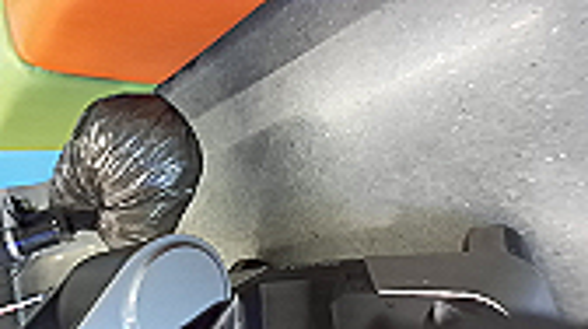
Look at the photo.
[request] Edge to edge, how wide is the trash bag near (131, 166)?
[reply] 22.0 cm.
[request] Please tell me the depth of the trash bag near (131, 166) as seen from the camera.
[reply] 53.4 cm.
